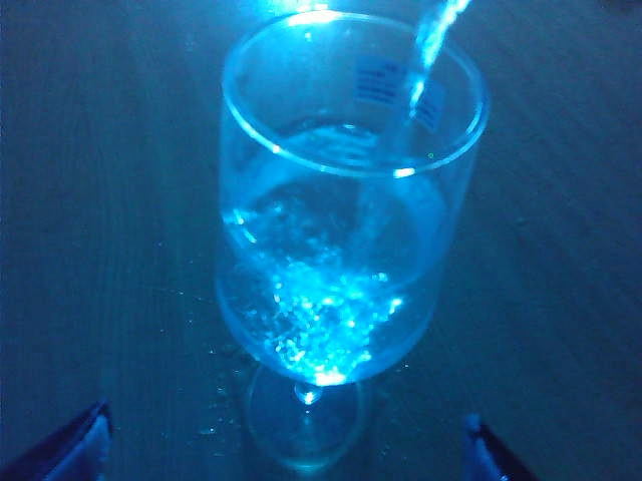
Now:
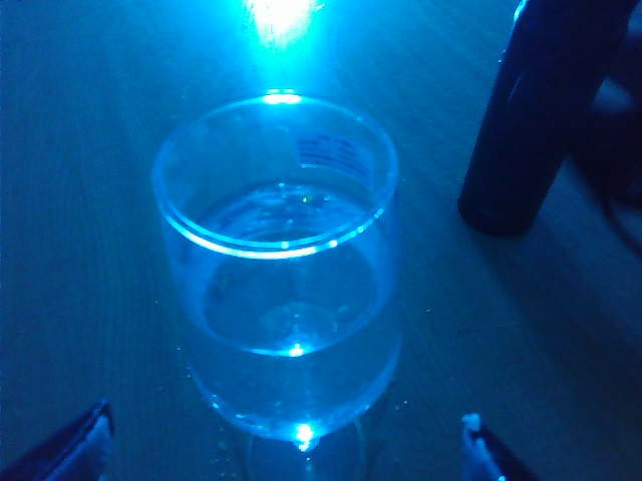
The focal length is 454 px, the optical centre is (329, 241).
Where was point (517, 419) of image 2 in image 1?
[515, 391]
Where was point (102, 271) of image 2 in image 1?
[105, 208]
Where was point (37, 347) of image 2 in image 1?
[34, 278]
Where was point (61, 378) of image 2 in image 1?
[58, 311]
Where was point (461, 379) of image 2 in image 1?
[464, 348]
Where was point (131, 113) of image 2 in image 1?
[141, 49]
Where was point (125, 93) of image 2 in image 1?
[136, 28]
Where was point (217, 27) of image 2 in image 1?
out of view
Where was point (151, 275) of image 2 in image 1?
[156, 217]
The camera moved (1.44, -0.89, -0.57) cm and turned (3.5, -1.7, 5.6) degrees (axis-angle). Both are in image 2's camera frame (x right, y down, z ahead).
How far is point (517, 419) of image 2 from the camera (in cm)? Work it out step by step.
Match in image 1: (515, 391)
Lens distortion: small
With the camera's turn undone = (515, 391) rotated by (-3.5, 1.7, -5.6) degrees = (551, 404)
Disparity in x = 551 - 517 = 34 px
Pixels from centre = 551 - 329 = 222 px
Depth = (focal length * move right - pixels from centre * move ahead) / disparity = (454 * 1.44 - 222 * (-0.57)) / 34 = (653.76 - (-126.54)) / 34 = 780.3 / 34 = 22.9 cm
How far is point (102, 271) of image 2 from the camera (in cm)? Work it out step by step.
Match in image 1: (105, 208)
Lens distortion: small
With the camera's turn undone = (105, 208) rotated by (-3.5, 1.7, -5.6) degrees = (121, 257)
Disparity in x = 121 - 102 = 19 px
Pixels from centre = 121 - 329 = -208 px
Depth = (focal length * move right - pixels from centre * move ahead) / disparity = (454 * 1.44 - (-208) * (-0.57)) / 19 = (653.76 - 118.56) / 19 = 535.2 / 19 = 28.2 cm
